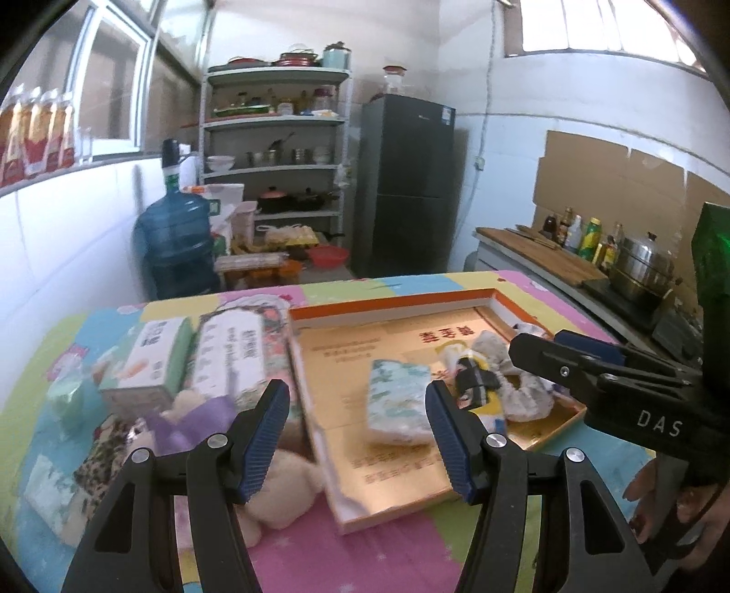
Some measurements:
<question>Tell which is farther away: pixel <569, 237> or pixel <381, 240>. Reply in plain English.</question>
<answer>Pixel <381, 240> is further.</answer>
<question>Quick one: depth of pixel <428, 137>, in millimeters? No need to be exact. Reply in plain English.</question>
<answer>Estimated at 1620 mm.</answer>
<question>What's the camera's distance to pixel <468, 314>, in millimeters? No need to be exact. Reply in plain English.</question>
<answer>I'd say 372 mm.</answer>
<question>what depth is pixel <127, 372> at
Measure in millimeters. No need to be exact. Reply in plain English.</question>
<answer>Looks like 152 mm.</answer>
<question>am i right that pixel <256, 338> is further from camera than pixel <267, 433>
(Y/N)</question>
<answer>Y</answer>
